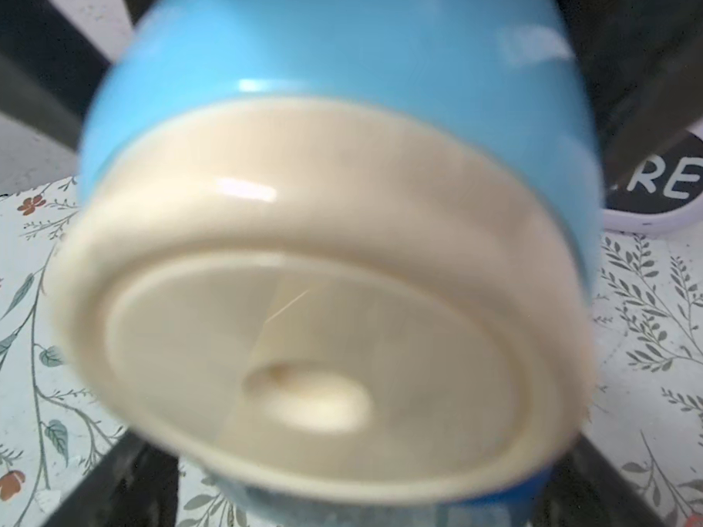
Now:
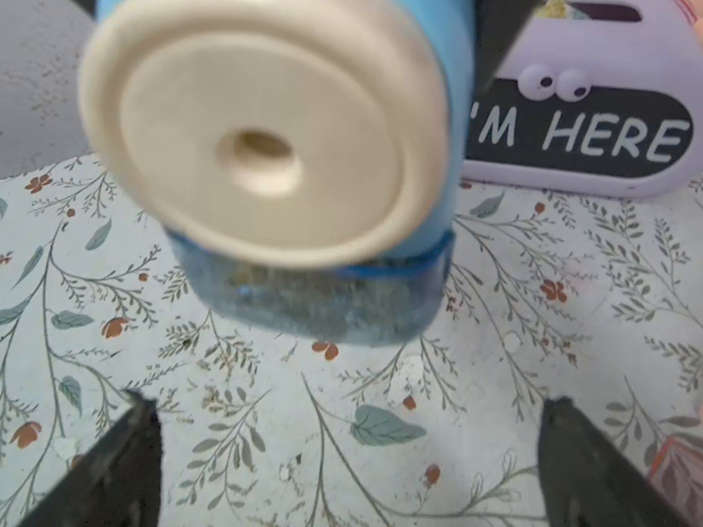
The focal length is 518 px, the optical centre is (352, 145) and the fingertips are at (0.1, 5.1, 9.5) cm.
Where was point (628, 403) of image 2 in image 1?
[646, 463]
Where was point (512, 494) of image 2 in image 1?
out of view
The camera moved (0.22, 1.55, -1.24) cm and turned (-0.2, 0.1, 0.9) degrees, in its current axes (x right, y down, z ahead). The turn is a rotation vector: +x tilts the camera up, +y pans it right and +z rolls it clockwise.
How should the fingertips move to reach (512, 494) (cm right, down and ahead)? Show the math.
Same point in image 1: out of view, so can't triangulate
Depth ≈ 21.0 cm
Right of the camera ≈ 6.5 cm
Down from the camera ≈ 13.2 cm
Offset = (right, down, depth) - fingertips = (6.5, 13.2, 21.0) - (0.1, 5.1, 9.5) = (6.4, 8.1, 11.5) cm
Would the fingertips close on that exact spot? no
